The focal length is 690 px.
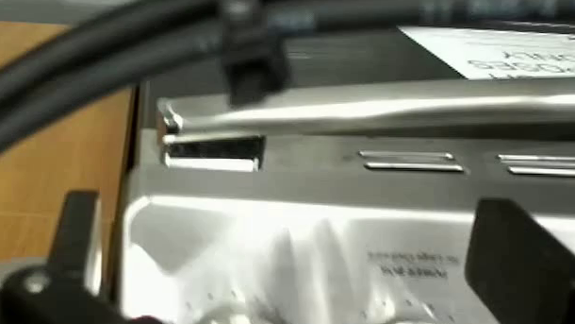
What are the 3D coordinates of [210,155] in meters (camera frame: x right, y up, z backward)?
(-0.043, 0.004, -0.388)

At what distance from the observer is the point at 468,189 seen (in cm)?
31.0

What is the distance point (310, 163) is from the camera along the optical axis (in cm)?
38.5

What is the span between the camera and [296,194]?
28.6 centimetres

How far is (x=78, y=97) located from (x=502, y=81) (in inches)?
13.82

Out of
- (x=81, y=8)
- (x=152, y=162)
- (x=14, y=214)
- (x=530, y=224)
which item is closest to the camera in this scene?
(x=530, y=224)

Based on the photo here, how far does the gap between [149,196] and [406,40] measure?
0.488 metres

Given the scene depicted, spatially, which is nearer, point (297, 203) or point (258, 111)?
point (297, 203)

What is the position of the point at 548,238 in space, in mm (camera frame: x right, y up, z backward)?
(51, -15, -149)

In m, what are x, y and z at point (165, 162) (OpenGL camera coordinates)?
(-0.068, 0.000, -0.381)

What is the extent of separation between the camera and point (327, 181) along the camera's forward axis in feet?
0.979

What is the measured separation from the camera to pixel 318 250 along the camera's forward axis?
0.925 ft

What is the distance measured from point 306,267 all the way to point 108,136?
0.408 m

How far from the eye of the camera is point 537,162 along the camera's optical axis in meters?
0.425

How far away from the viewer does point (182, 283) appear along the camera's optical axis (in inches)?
10.88

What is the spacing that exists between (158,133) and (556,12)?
1.058ft

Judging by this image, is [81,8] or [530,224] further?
[81,8]

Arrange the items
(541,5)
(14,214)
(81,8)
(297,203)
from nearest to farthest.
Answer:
(541,5), (297,203), (14,214), (81,8)

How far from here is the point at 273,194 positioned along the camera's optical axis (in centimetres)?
28.4

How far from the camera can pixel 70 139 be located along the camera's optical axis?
63.1 cm

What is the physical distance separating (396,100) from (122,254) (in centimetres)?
18.8

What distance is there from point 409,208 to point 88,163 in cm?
37.2
